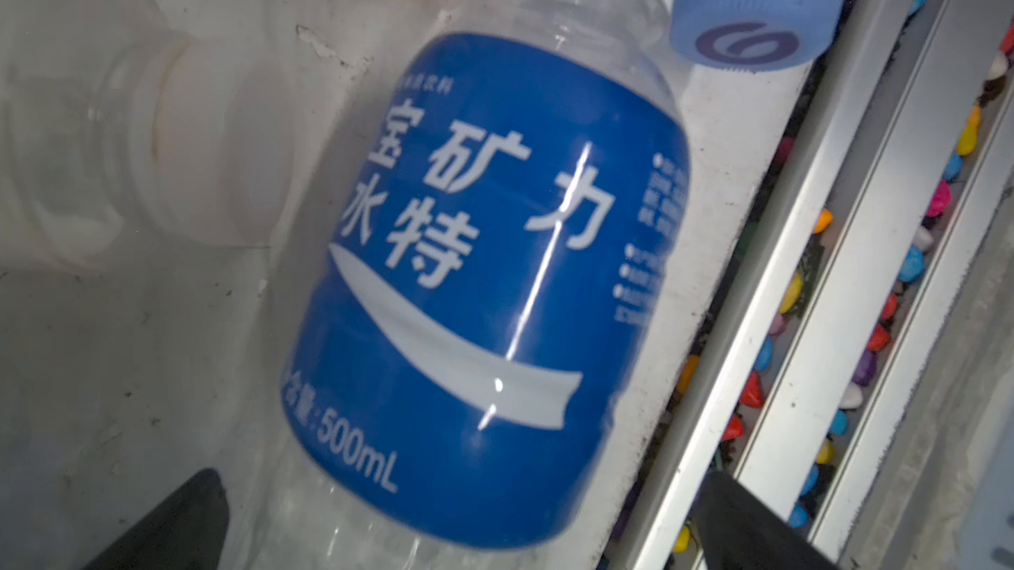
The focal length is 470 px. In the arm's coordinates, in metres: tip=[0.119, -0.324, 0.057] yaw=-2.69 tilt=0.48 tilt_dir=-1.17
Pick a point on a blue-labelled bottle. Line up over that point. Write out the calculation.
Blue-labelled bottle: pixel (489, 291)
Going straight down, the gripper lands at: (464, 419)
Gap right in the picture ≈ 0.003 m
Gap up in the picture ≈ 0.042 m
Picture right, in the arm's axes = (cos(yaw), sin(yaw)) = (cos(-2.69), sin(-2.69)) = (-0.900, -0.436)
Picture up, in the arm's axes = (-sin(yaw), cos(yaw)) = (0.436, -0.900)
Move = gap right × picture right + gap up × picture up = 0.003 × (-0.900, -0.436) + 0.042 × (0.436, -0.900) = (0.016, -0.039) m
Target = tip + move = (0.119, -0.324) + (0.016, -0.039) = (0.135, -0.363) m
Length of the move = √(0.016² + (-0.039)²) = 0.042 m
Lined up before the move (within 0.02 m)? 0.042 ≥ 0.02, so no
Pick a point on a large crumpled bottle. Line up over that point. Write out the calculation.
Large crumpled bottle: pixel (756, 3)
Going straight down, the gripper lands at: (464, 419)
Gap right in the picture ≈ 0.058 m
Gap up in the picture ≈ 0.092 m
Picture right, in the arm's axes = (cos(yaw), sin(yaw)) = (cos(-2.69), sin(-2.69)) = (-0.900, -0.436)
Picture up, in the arm's axes = (-sin(yaw), cos(yaw)) = (0.436, -0.900)
Move = gap right × picture right + gap up × picture up = 0.058 × (-0.900, -0.436) + 0.092 × (0.436, -0.900) = (-0.012, -0.108) m
Target = tip + move = (0.119, -0.324) + (-0.012, -0.108) = (0.107, -0.432) m
Length of the move = √((-0.012)² + (-0.108)²) = 0.109 m
Lined up before the move (within 0.02 m)? 0.109 ≥ 0.02, so no
